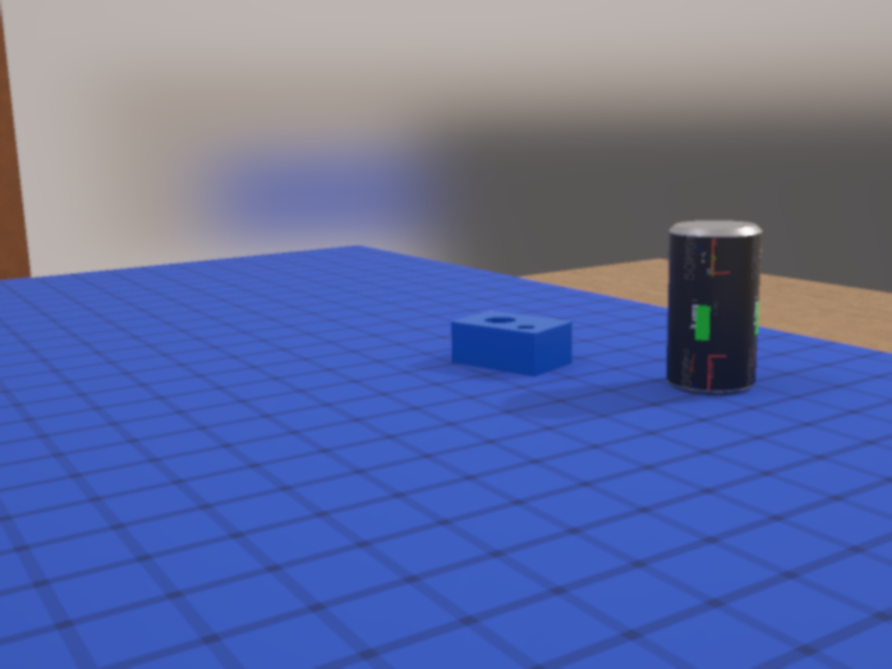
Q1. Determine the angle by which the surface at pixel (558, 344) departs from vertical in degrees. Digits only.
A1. 0

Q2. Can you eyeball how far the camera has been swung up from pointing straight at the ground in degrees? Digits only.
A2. 78

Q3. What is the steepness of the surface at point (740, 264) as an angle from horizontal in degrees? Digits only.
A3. 90

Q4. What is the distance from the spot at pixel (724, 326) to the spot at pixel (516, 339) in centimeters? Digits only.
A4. 16.7

